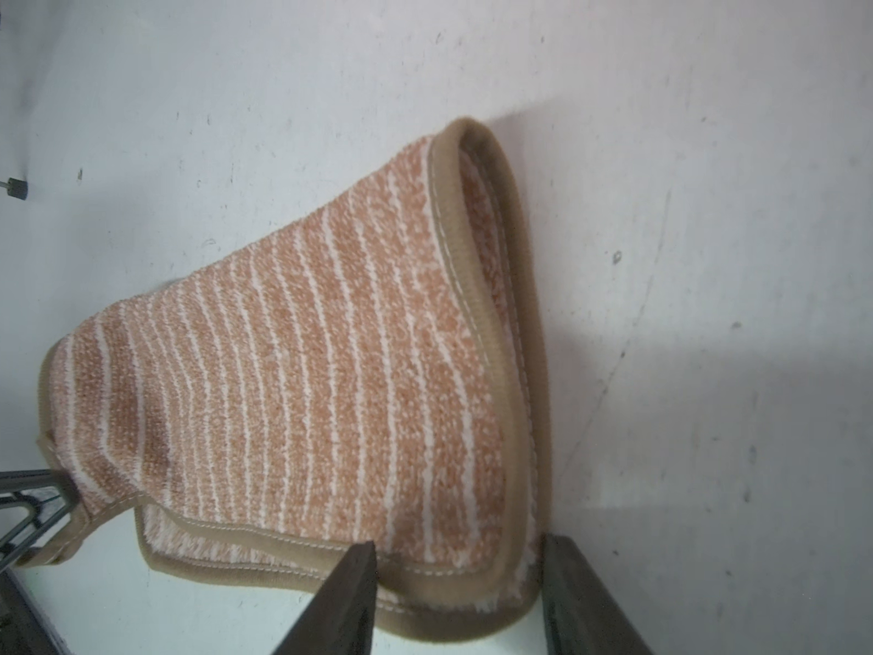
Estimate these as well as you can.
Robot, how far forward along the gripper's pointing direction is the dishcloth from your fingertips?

3.8 cm

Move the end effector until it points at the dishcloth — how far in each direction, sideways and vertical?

left 4.0 cm, up 2.0 cm

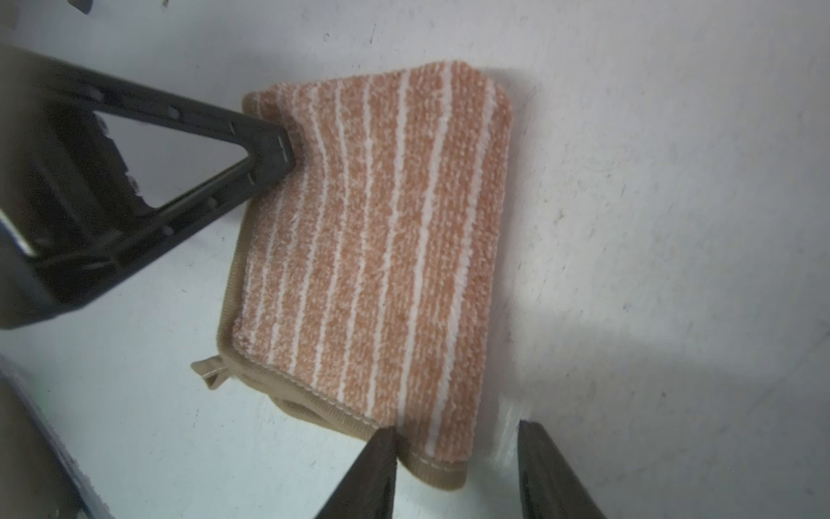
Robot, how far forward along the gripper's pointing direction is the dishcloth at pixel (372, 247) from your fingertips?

3.5 cm

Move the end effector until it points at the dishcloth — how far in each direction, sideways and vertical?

left 2.3 cm, up 4.6 cm

